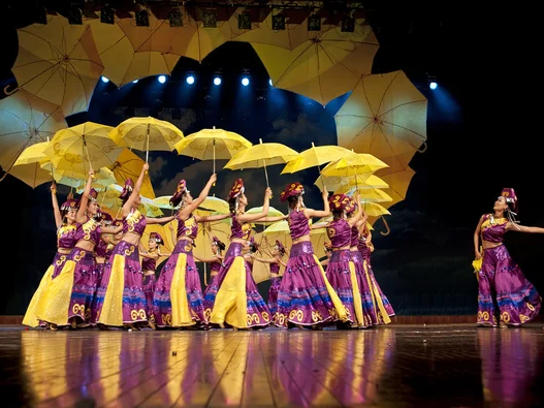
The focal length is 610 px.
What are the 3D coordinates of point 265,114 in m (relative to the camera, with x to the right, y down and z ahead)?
(-0.12, -1.78, 12.15)

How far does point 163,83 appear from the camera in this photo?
39.1 feet

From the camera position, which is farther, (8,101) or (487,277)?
(8,101)

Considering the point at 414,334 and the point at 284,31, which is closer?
the point at 414,334

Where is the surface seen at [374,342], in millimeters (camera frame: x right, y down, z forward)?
(684, 925, 4091)

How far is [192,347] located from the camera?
363 cm

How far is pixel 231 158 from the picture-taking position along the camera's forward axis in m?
8.32

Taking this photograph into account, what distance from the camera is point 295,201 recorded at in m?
6.92

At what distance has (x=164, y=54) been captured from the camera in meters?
10.3

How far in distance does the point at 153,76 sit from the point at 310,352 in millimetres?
9659

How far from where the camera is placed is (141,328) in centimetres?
739

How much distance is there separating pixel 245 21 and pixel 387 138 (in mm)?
3326

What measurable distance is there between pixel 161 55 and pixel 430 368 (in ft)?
29.2

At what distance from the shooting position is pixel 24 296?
11.0 meters

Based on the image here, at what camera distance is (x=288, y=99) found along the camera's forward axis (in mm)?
12186

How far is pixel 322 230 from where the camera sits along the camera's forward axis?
10926 millimetres

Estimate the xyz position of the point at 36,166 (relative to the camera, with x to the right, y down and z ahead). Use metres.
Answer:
(-3.79, -0.60, 9.86)

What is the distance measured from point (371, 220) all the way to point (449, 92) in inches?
124

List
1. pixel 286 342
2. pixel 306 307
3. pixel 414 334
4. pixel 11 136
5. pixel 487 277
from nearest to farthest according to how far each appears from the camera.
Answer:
pixel 286 342, pixel 414 334, pixel 306 307, pixel 487 277, pixel 11 136

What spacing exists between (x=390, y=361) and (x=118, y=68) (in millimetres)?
8854

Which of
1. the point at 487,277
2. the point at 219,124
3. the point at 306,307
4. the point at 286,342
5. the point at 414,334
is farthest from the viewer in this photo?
the point at 219,124

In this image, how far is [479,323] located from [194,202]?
392 cm
